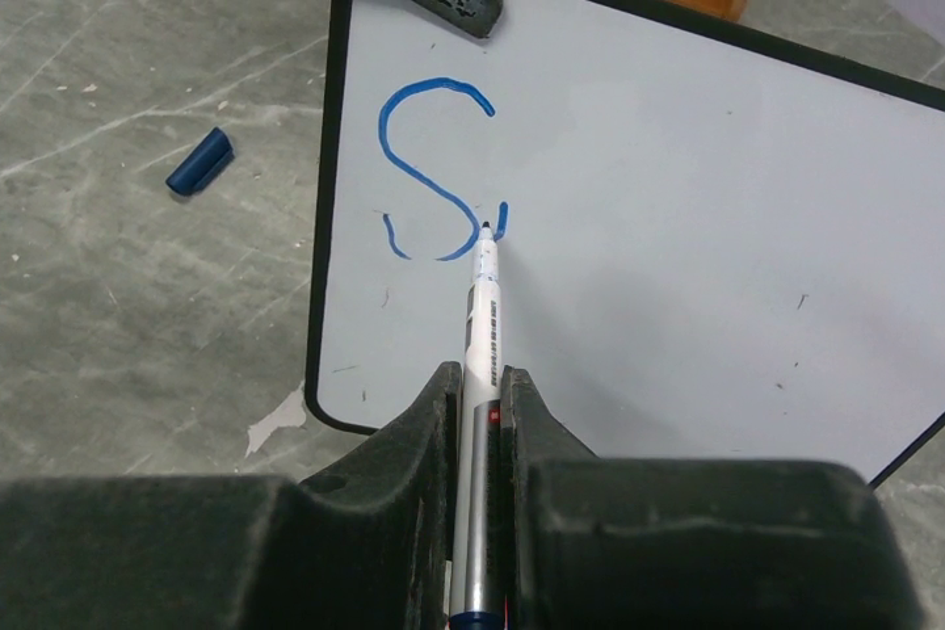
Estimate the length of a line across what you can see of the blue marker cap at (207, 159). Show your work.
Actual span: about 4.0 cm
Opposite edges: (177, 192), (227, 138)
Apparent span = sqrt((227 - 177)^2 + (192 - 138)^2) = 74 px
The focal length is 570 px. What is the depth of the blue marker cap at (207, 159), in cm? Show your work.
Distance from the camera = focal length * actual span / apparent span = 570 * 4.0 / 74 = 30.8 cm
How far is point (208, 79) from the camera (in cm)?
33.0
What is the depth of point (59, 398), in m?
0.27
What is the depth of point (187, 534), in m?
0.04
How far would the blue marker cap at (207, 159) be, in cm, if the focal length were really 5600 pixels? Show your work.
Distance from the camera = focal length * actual span / apparent span = 5600 * 4.0 / 74 = 302.7 cm
